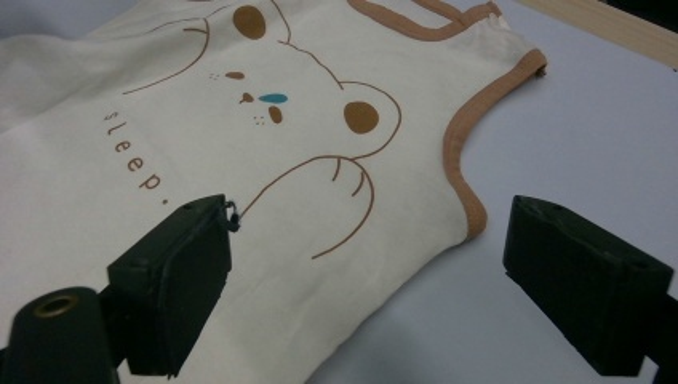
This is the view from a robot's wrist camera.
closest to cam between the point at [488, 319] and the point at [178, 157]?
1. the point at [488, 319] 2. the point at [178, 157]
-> 1
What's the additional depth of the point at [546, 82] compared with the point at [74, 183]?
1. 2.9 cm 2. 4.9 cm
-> 2
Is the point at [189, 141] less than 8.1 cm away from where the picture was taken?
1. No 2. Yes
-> 1
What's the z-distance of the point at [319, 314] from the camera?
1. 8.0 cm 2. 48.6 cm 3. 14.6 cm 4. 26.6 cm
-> 3
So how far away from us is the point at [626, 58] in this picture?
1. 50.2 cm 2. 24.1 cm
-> 2
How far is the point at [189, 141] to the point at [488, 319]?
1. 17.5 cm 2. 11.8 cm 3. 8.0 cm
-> 1
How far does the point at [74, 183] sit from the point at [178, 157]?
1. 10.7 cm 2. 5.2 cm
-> 2
